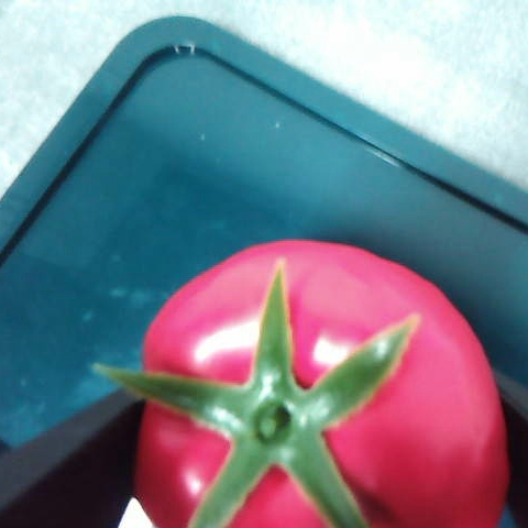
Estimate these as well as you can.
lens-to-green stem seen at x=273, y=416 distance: 0.077 m
